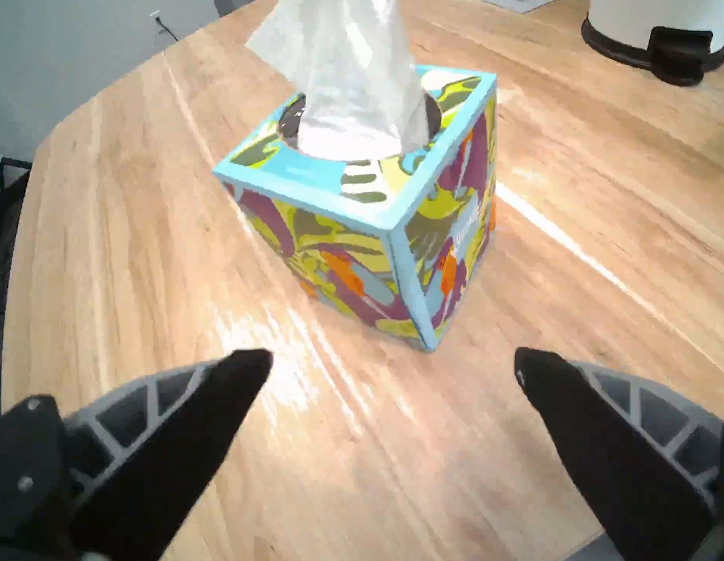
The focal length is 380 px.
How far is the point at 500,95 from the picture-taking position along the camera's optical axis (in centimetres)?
36.8

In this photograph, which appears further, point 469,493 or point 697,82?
point 697,82

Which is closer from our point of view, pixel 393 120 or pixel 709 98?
pixel 393 120

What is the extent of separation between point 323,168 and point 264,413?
17.1 centimetres

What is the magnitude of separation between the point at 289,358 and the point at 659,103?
1.364 feet

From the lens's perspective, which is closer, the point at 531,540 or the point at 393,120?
the point at 393,120

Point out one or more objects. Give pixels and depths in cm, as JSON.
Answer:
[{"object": "tissue", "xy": [346, 34], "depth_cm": 13.8}]

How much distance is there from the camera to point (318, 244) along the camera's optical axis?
0.610ft

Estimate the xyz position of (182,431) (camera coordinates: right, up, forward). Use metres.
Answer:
(-0.038, -0.032, 0.078)

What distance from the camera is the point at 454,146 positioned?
160 millimetres

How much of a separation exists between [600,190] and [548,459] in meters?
0.21

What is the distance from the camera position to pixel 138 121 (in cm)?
55.8

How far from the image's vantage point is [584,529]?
0.17m

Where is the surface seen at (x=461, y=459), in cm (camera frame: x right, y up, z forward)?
(5.5, -10.2, 20.7)

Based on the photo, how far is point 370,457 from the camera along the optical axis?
221mm

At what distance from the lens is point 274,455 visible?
237 millimetres

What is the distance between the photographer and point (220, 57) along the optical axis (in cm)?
61.4

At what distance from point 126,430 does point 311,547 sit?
175mm
